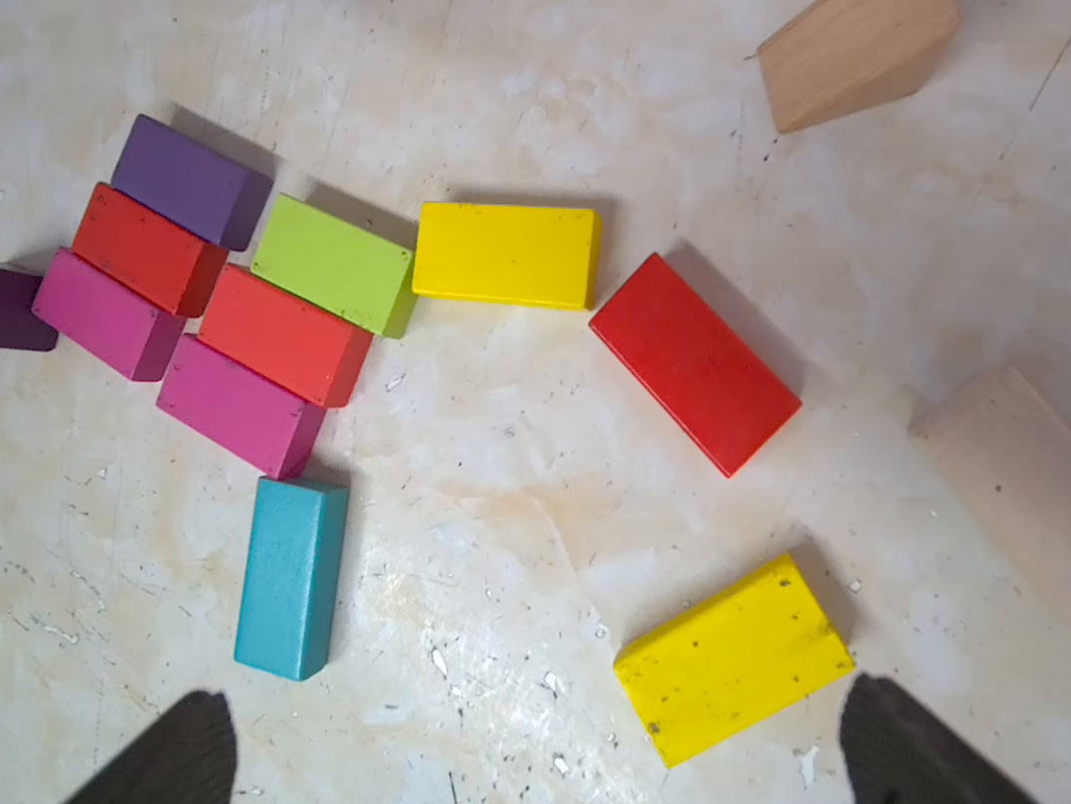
Is the width of the red block at pixel (694, 363) above 7.4 centimeters? Return a boolean. -> false
Before I go further, how long is the yellow block at pixel (734, 661)? -> Probably 6.1 centimeters.
length the red block at pixel (694, 363) please -> Somewhere around 6.0 centimeters.
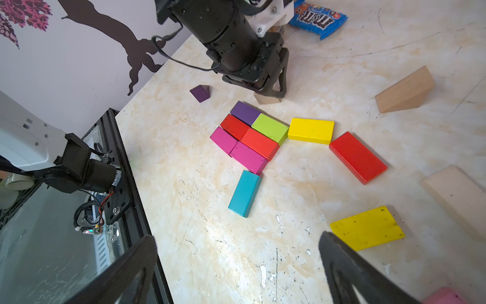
Is the width of the loose red block at pixel (358, 157) above 7 centimeters? Return a boolean. -> false
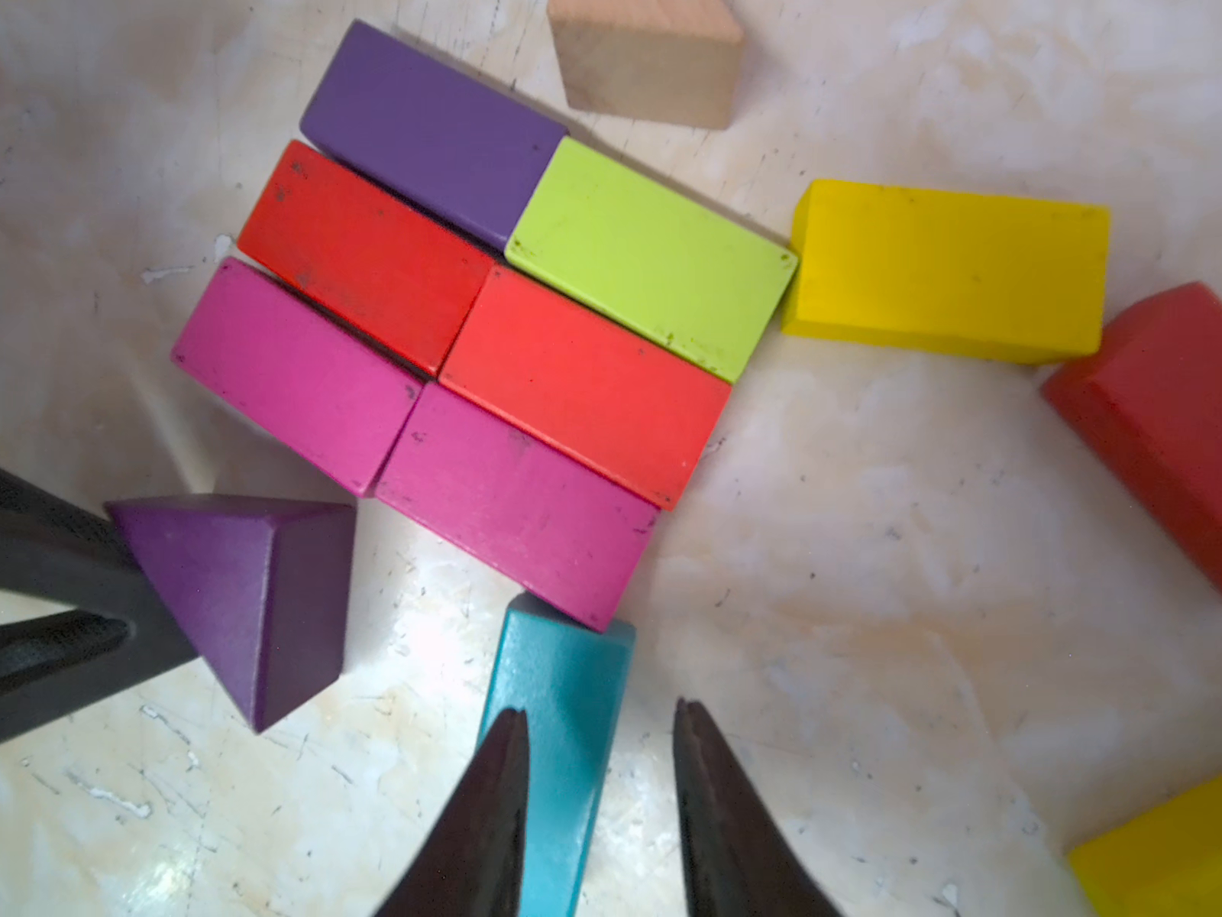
Is the width of the magenta block at pixel (296, 372) above 1.2 centimeters? Return a boolean. -> true
